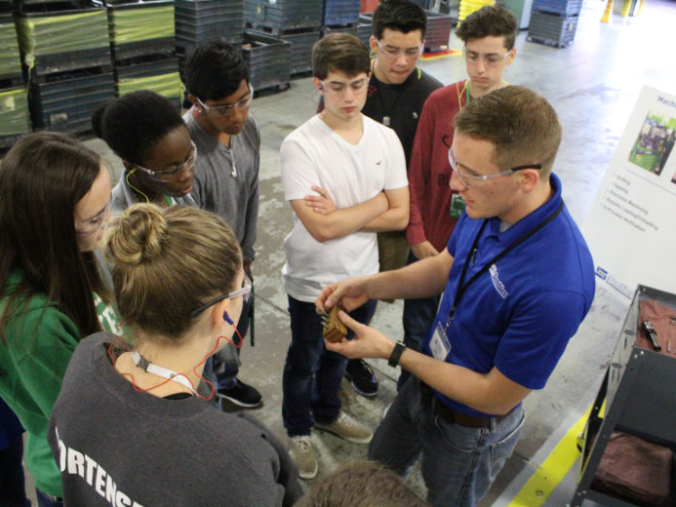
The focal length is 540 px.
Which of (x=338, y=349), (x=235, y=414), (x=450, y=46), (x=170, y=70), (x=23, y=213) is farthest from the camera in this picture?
(x=450, y=46)

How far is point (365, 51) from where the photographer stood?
8.35 feet

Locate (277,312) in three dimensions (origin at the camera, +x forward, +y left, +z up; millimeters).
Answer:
(4215, 467, -457)

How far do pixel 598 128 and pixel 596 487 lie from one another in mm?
6919

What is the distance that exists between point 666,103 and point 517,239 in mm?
2835

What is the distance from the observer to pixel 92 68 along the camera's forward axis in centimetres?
649

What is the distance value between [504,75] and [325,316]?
892 centimetres

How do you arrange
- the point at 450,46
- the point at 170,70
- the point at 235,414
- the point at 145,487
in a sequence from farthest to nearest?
the point at 450,46
the point at 170,70
the point at 235,414
the point at 145,487

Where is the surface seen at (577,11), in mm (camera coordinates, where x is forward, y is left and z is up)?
(12325, -5525, 5579)

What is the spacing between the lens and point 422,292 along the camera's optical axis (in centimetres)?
239

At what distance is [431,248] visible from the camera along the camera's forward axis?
2999 millimetres

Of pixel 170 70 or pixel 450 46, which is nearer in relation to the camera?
pixel 170 70

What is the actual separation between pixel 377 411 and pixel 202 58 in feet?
7.52

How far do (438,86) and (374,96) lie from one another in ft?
1.38

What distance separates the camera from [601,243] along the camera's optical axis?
14.3ft

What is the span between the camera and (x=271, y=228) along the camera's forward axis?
524cm

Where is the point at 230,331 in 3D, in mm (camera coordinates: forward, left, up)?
(1597, 313, -227)

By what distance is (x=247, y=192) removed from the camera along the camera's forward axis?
9.19ft

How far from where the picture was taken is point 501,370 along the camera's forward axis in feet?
5.77

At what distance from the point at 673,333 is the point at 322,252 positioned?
5.54 feet

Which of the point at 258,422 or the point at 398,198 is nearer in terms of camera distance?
the point at 258,422

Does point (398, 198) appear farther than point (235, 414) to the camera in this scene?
Yes

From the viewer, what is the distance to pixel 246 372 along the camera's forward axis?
3.64 metres
